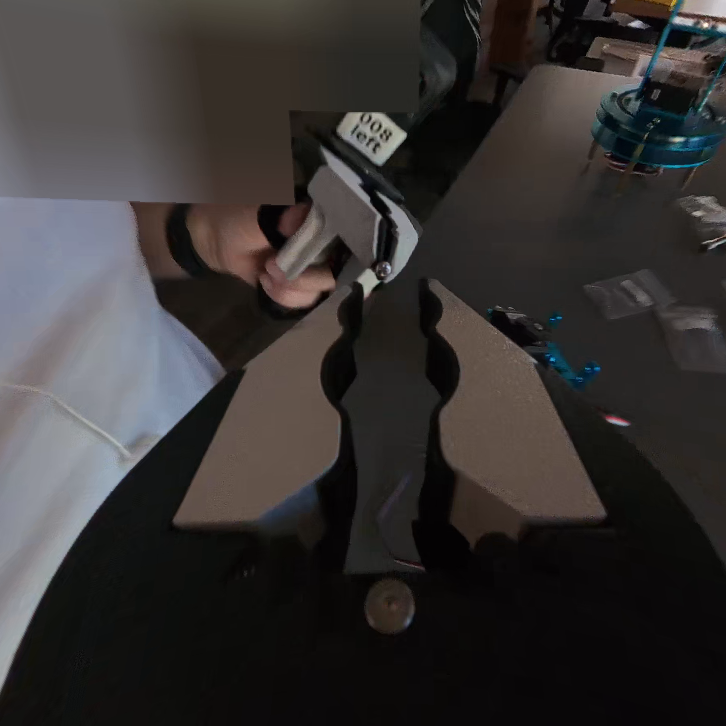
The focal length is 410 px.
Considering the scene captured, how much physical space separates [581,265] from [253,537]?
14.55 inches

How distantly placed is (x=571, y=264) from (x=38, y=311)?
0.369m

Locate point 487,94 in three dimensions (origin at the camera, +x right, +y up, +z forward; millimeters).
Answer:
(945, 2036, 2818)

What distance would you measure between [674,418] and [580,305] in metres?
0.107

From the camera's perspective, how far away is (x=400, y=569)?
0.230 meters

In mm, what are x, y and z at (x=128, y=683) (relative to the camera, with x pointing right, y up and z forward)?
(-25, -34, 50)

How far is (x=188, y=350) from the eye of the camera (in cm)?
27.1

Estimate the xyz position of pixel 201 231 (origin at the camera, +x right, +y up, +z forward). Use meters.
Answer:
(-0.108, 0.091, 0.281)

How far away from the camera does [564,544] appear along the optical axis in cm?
6.1

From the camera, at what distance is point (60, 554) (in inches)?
7.74

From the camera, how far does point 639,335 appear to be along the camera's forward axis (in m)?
0.299

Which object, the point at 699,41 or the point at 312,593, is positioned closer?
the point at 312,593

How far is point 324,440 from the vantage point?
80 mm

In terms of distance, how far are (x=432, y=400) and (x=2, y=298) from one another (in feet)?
0.742

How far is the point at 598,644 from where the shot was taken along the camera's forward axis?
48mm

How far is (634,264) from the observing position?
342 millimetres

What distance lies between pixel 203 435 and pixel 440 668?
0.056 meters

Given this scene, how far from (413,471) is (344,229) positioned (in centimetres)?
15.6

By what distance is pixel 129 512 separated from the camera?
0.071 metres
